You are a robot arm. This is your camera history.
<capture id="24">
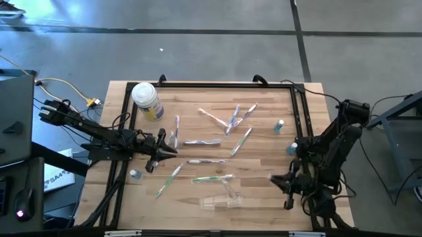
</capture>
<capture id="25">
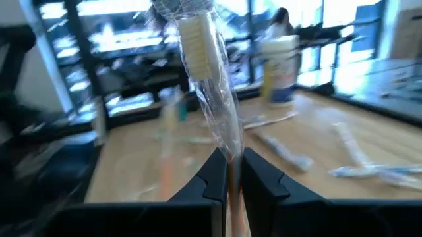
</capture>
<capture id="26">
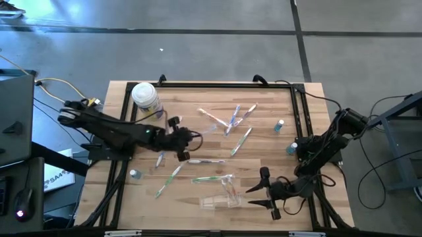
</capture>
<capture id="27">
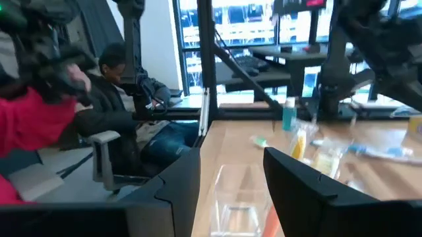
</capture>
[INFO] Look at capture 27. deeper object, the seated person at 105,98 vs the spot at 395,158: seated person at 105,98
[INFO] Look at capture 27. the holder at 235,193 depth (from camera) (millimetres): 377
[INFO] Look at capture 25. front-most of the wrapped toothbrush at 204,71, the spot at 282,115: wrapped toothbrush at 204,71
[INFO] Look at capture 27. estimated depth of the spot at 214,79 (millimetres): 647
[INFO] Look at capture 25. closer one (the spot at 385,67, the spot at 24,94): spot at 24,94
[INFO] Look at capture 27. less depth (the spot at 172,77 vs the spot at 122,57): spot at 122,57
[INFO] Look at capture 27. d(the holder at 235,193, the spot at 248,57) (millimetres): 1030
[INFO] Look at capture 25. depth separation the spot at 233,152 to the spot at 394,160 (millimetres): 292
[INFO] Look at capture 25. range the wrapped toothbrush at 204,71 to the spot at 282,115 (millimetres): 582
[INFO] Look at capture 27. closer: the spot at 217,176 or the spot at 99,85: spot at 217,176
